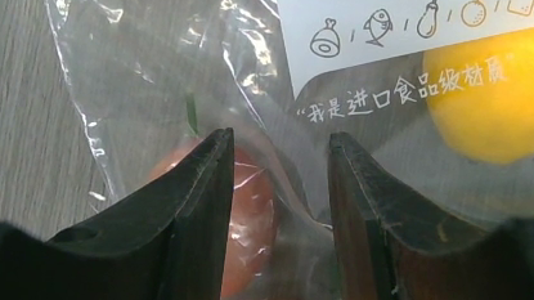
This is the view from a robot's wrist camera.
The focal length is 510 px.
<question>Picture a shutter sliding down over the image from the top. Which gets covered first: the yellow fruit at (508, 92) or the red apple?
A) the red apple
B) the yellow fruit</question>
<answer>B</answer>
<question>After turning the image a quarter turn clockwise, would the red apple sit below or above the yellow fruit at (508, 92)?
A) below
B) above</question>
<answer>B</answer>
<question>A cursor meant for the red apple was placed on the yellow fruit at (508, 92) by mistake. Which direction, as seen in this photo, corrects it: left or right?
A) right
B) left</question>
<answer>B</answer>
